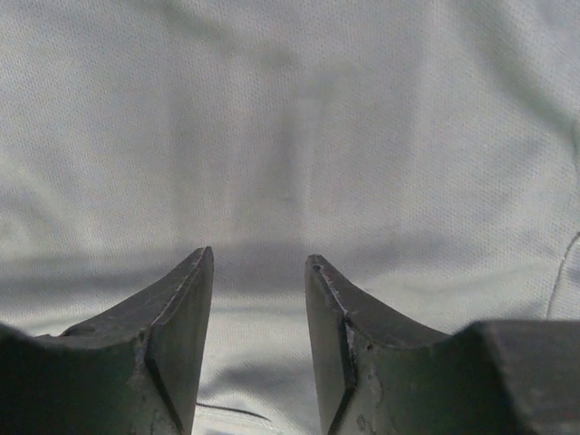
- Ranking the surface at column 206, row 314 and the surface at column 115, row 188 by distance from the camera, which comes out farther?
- the surface at column 115, row 188
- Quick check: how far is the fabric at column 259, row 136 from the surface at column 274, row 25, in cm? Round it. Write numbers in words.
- four centimetres
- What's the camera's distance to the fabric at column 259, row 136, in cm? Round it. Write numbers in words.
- fifteen centimetres
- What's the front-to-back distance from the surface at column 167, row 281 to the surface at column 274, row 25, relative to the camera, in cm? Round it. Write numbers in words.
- three centimetres
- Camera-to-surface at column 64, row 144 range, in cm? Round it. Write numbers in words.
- fifteen centimetres
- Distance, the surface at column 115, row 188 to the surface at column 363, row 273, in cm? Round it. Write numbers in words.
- eleven centimetres
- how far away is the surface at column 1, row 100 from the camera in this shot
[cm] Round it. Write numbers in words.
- fifteen centimetres
